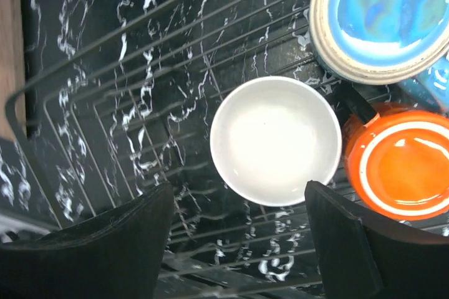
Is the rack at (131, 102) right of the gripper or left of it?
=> left
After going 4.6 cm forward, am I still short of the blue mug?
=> yes
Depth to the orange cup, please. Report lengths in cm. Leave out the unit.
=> 19.0
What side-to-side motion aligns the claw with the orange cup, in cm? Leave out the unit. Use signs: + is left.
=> -12.7
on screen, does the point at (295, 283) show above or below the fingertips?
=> below
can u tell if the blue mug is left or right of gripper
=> right
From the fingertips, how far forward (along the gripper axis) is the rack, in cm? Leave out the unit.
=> 20.1
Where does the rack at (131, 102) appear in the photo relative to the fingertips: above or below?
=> above
